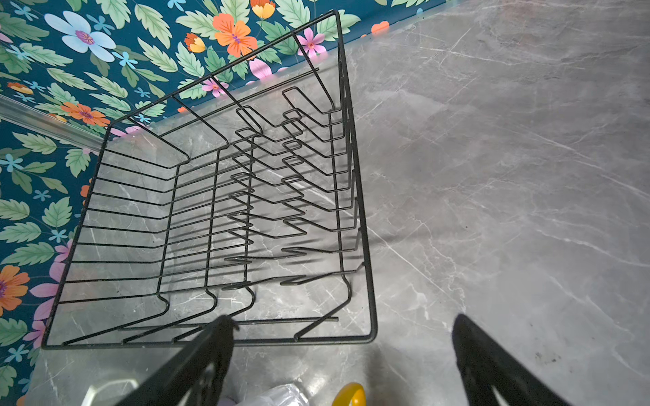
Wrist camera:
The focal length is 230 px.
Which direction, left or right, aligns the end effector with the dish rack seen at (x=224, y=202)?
Left

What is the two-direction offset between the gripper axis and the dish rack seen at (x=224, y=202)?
Left 0.206 meters, then down 0.108 meters

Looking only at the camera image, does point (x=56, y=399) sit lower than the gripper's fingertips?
Yes

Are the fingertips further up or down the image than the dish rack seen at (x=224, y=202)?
Down

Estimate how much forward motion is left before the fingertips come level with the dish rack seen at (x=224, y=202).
0.305 meters

